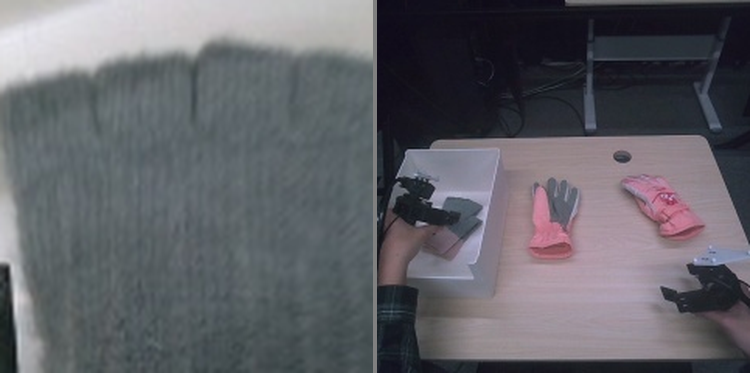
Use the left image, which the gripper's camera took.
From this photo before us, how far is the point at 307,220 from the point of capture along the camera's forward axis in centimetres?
15.0

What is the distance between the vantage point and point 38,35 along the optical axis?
0.670 ft

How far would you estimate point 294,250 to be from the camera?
0.14 m

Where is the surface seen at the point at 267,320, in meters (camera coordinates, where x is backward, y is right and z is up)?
(-0.138, 0.016, -0.026)

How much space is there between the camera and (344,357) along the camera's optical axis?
0.456 ft

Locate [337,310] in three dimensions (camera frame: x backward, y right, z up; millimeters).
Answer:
(-142, 30, -25)

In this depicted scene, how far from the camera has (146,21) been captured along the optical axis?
0.669ft

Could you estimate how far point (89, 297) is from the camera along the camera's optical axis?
5.70 inches

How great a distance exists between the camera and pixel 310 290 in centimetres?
14.2

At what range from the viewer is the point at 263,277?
0.14 metres

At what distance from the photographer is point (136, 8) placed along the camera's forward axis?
206mm
